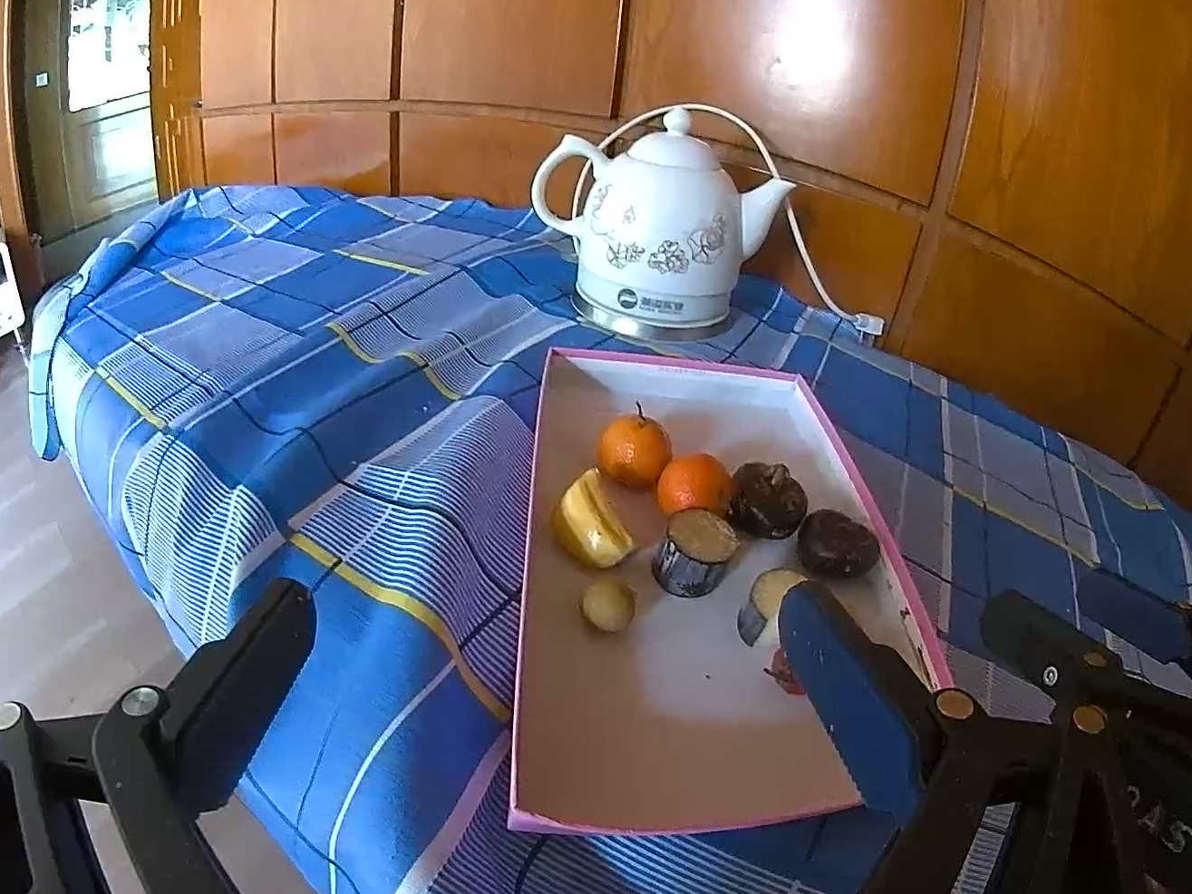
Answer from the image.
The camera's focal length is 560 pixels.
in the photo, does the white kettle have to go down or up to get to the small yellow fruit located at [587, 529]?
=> Down.
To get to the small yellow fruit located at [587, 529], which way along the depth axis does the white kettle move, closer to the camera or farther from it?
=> Closer.
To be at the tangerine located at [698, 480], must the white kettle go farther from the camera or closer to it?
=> Closer.
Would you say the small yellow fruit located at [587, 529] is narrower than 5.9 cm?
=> Yes.
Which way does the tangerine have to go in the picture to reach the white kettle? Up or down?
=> Up.
